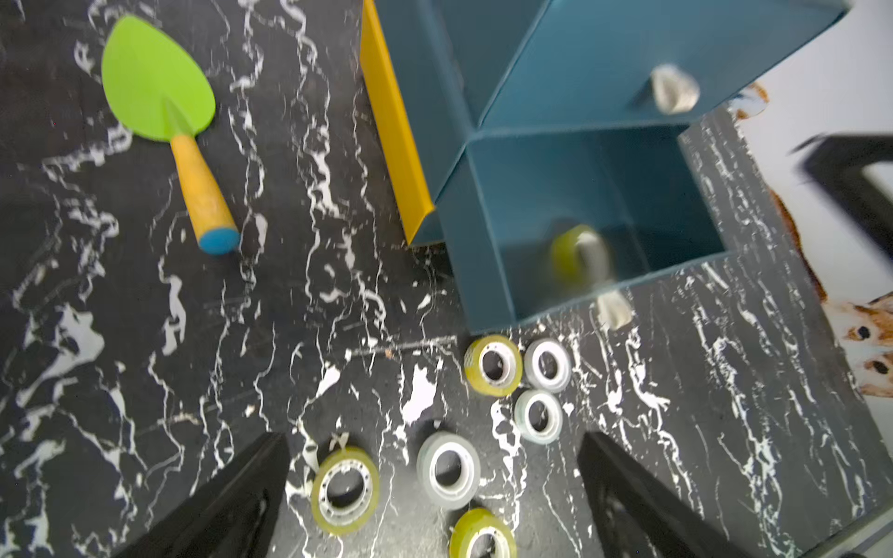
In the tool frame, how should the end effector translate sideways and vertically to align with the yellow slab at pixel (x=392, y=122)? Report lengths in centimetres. Left: 3.6 centimetres; up: 7.5 centimetres
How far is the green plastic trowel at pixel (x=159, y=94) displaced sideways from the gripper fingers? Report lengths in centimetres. Left: 22.9 centimetres
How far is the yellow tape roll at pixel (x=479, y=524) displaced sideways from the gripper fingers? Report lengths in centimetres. Right: 3.2 centimetres
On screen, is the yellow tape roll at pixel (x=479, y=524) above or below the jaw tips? Below
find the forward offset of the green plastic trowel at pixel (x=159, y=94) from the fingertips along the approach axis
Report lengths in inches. 9.1 inches
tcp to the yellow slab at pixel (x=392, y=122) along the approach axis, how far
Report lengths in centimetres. 21.9 centimetres
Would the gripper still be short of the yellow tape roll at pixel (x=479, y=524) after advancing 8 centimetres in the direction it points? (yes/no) No
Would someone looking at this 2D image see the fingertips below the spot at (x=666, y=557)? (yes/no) No
